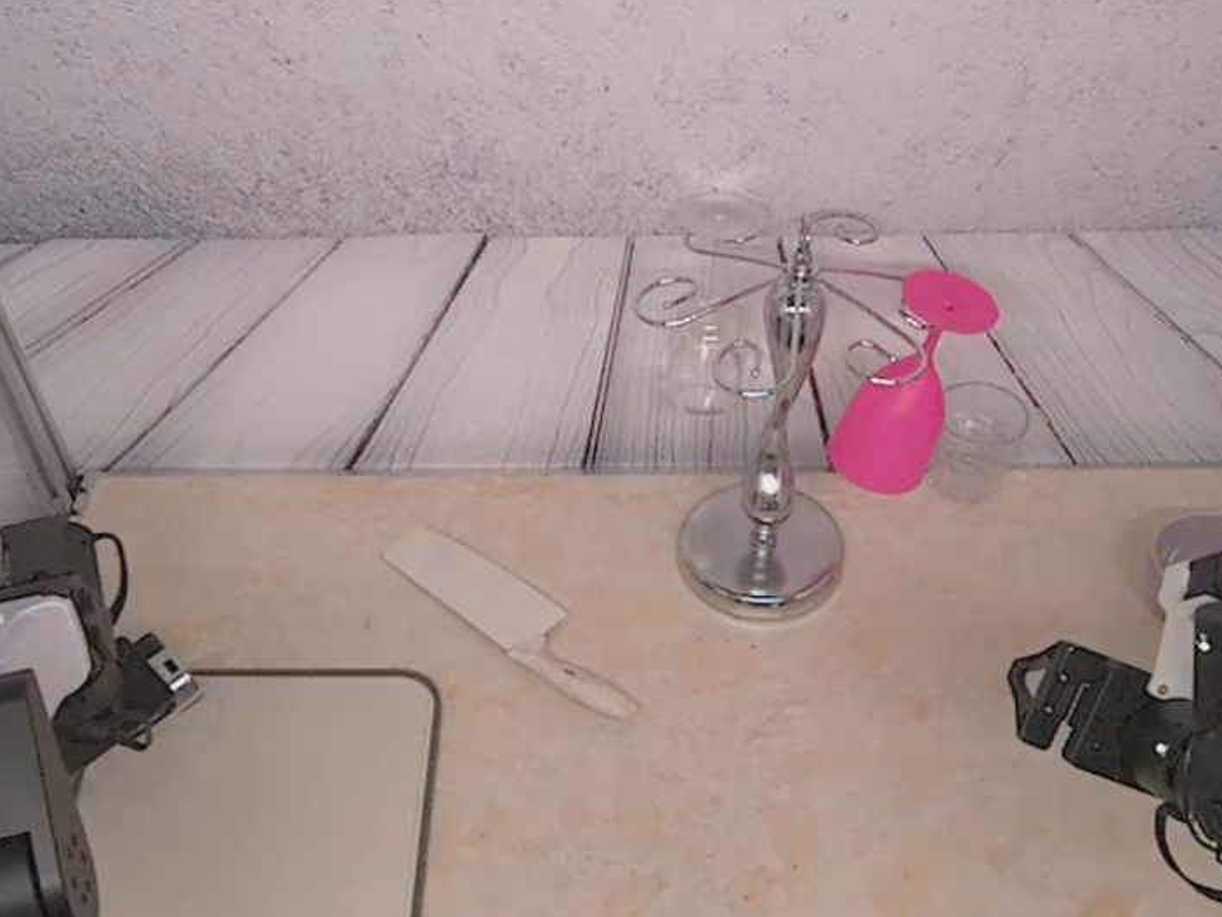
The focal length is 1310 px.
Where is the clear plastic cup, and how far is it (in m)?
(983, 421), 1.221 m
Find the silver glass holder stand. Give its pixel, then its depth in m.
(764, 553), 1.165 m
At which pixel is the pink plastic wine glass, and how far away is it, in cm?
(886, 436), 105.1 cm
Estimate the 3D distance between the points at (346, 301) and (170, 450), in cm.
26.4
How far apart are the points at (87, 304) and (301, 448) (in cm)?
23.2
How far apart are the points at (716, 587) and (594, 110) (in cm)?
40.6
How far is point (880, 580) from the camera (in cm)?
115.7
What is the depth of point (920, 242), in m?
1.09
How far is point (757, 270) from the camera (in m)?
0.95
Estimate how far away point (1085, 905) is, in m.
0.96
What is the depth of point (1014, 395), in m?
1.19
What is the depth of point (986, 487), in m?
1.22
